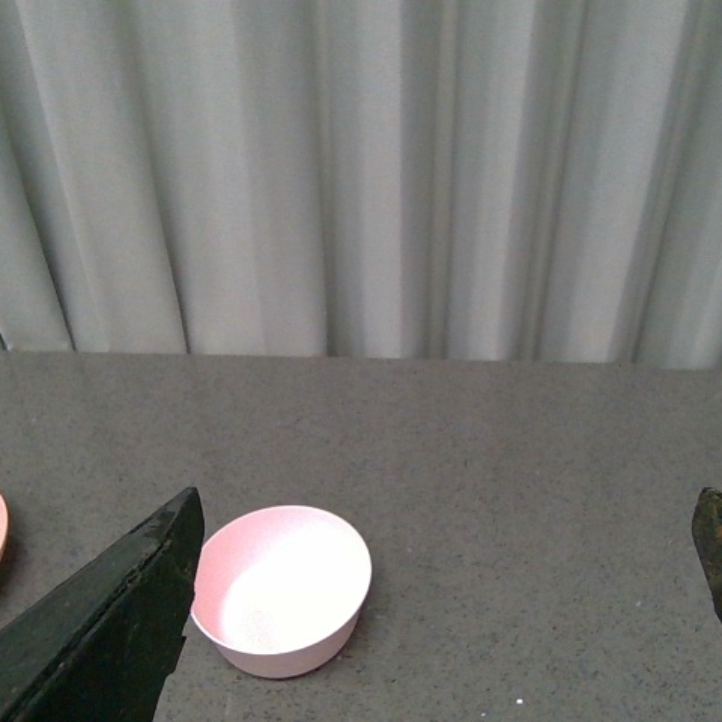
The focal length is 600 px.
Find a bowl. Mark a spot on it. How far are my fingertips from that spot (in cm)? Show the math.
Where the fingertips would meet: at (434, 503), depth ≈ 10.0 cm
Bowl: at (285, 572), depth ≈ 44.7 cm
Ahead = object depth - fingertip depth = 44.7 - 10.0 = 34.7 cm
Right of the fingertips ≈ -8.4 cm
Down from the fingertips ≈ 13.0 cm
Straight-line distance = √(ahead² + right² + down²) = √(34.7² + (-8.4)² + 13.0²) = 38.0 cm
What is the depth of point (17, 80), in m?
0.589
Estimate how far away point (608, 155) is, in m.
0.627
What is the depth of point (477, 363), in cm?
72.9
